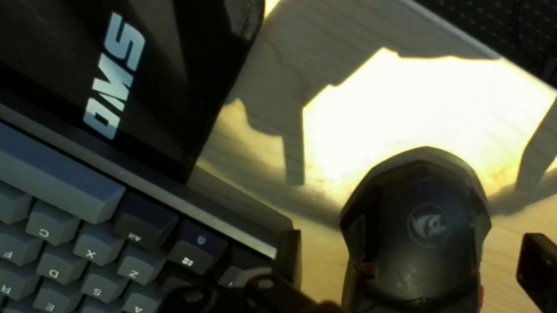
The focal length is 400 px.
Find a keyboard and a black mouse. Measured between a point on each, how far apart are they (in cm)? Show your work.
Keyboard: at (69, 263), depth ≈ 17.3 cm
Black mouse: at (426, 219), depth ≈ 16.3 cm
Difference in the image plane ≈ 15.2 cm
Depth difference = 17.3 - 16.3 = 1.0 cm
Straight-line distance = √(difference in the image plane² + depth difference²) = √(15.2² + 1.0²) = 15.2 cm
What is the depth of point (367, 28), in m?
0.155
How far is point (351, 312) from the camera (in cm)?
17.9
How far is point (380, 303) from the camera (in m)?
0.171
